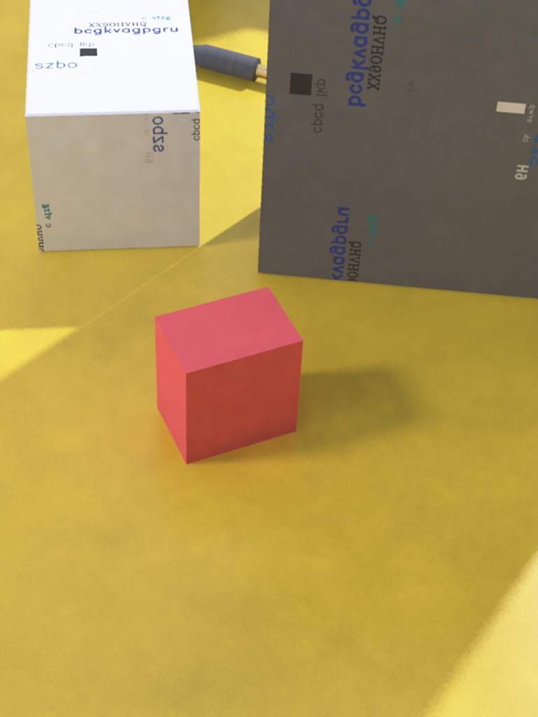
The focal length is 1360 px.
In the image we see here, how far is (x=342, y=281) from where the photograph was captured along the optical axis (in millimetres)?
560

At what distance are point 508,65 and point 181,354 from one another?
0.509 feet

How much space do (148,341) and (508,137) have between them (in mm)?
158

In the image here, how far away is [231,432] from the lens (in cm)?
48.5

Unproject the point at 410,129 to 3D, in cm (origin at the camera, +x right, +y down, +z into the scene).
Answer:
(5.2, -8.5, 50.4)

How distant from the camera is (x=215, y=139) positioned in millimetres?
626

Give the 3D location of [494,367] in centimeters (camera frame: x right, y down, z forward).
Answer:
(8.7, 0.3, 52.8)

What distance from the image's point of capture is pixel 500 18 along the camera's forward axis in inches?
18.44

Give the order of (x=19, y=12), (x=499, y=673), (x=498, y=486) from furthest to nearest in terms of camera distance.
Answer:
(x=19, y=12) → (x=498, y=486) → (x=499, y=673)

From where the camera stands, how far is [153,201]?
1.811ft

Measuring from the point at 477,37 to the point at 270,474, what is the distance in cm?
17.0

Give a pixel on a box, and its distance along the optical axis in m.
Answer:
[113,124], 0.524 m

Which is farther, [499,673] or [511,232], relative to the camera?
[511,232]

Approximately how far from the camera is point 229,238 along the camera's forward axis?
577 millimetres

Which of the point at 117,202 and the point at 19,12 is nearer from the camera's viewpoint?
the point at 117,202

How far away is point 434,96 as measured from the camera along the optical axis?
493mm

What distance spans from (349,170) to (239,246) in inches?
2.88

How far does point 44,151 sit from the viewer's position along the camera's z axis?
52.9 centimetres

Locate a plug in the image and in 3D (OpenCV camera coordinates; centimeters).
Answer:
[229,62], at (-1.9, -14.3, 65.6)
